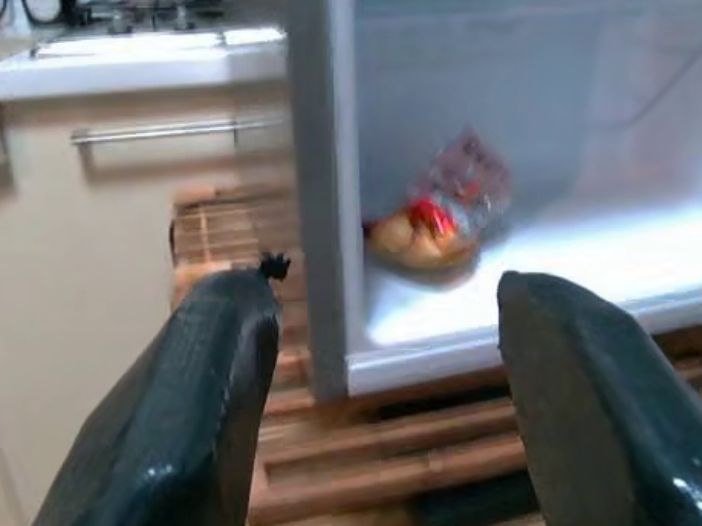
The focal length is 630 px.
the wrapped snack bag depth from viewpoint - 43 cm
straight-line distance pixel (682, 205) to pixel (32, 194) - 69 cm
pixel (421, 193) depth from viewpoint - 45 cm
